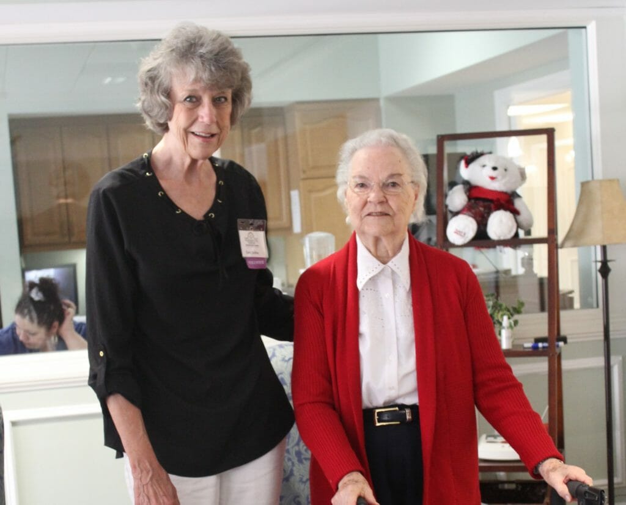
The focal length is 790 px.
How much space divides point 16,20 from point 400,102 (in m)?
1.63

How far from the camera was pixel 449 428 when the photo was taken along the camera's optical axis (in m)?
1.92

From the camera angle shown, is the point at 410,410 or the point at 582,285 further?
the point at 582,285

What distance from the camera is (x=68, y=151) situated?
10.6 ft

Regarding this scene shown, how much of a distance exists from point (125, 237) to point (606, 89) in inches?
101

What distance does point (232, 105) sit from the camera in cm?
177

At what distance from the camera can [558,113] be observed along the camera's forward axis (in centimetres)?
365

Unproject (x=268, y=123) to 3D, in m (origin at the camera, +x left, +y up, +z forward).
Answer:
(0.19, 0.56, 3.43)

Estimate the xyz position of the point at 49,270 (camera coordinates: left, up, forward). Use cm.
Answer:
(107, -7, 322)

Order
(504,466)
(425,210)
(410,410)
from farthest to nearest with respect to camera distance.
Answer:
(425,210) → (504,466) → (410,410)

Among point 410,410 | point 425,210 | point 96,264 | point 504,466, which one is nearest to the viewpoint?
point 96,264

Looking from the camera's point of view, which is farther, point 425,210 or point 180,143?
point 425,210

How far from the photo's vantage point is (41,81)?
3.18 meters

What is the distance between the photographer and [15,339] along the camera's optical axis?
3.19 metres

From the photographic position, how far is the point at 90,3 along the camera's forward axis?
3096 millimetres

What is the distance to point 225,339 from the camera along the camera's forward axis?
171cm

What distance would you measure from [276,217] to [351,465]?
1802 millimetres

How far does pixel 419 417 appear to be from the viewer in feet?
6.23

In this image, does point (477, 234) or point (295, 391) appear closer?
point (295, 391)

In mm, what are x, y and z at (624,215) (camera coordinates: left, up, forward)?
(-1217, 146, 3100)

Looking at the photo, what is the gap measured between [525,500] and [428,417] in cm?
124

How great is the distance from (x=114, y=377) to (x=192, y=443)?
24 cm

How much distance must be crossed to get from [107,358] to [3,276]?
5.99 feet
